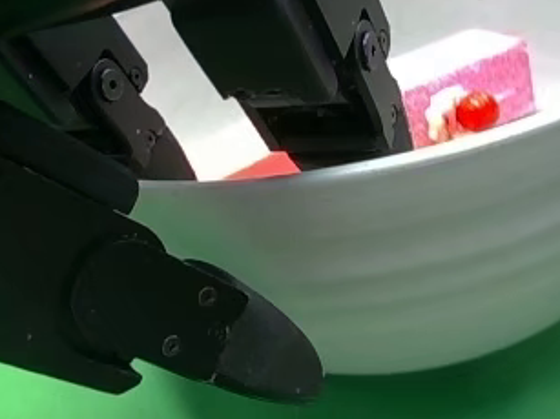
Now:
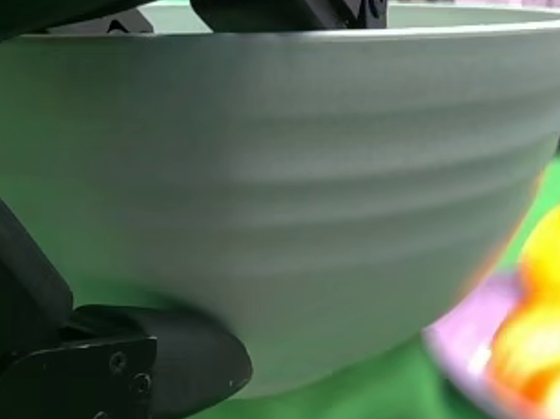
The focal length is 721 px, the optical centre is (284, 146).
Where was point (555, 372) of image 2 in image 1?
hidden
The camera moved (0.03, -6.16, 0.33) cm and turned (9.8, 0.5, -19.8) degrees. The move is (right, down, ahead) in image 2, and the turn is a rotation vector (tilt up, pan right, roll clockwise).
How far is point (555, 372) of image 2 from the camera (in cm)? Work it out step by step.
Same point in image 1: hidden, so can't triangulate
Estimated depth ≈ 32.9 cm
